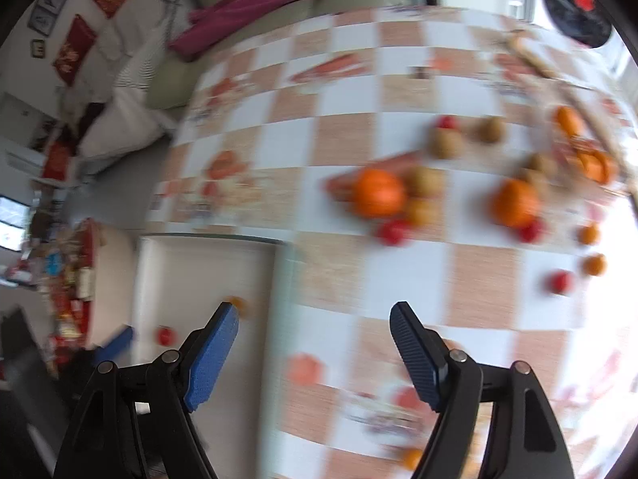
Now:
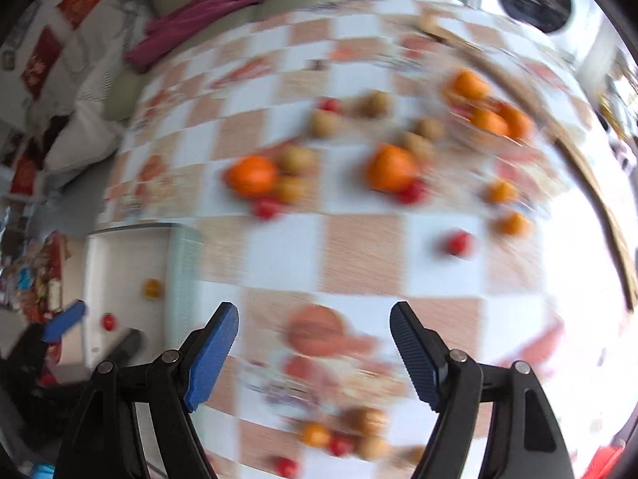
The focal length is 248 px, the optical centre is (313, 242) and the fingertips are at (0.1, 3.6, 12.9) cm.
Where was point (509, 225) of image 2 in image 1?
[595, 265]
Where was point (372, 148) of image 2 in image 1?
[495, 177]
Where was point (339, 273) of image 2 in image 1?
[464, 307]
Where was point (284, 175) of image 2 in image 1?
[409, 196]
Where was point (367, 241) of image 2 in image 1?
[489, 275]
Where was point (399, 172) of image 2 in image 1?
[525, 209]
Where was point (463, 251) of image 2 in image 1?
[564, 289]
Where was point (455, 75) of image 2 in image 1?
[555, 108]
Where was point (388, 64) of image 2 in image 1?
[491, 84]
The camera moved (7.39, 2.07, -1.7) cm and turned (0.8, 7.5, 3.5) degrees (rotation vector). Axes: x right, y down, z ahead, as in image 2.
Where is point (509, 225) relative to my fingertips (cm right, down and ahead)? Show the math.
In image 1: (595, 265)
Lens distortion: too large to triangulate
Estimated depth ~ 14.8 cm
Right of the camera ~ 15.3 cm
Down from the camera ~ -1.3 cm
From the fingertips = (right, down, depth) - fingertips = (15.3, -1.3, 14.8) - (0.1, 3.6, 12.9) = (15.2, -4.9, 1.9) cm
Between the fingers? no
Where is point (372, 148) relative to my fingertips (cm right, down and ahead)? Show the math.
In image 1: (495, 177)
Lens distortion: too large to triangulate
Estimated depth ~ 20.1 cm
Right of the camera ~ 5.2 cm
Down from the camera ~ -8.2 cm
From the fingertips = (right, down, depth) - fingertips = (5.2, -8.2, 20.1) - (0.1, 3.6, 12.9) = (5.1, -11.8, 7.2) cm
Between the fingers? no
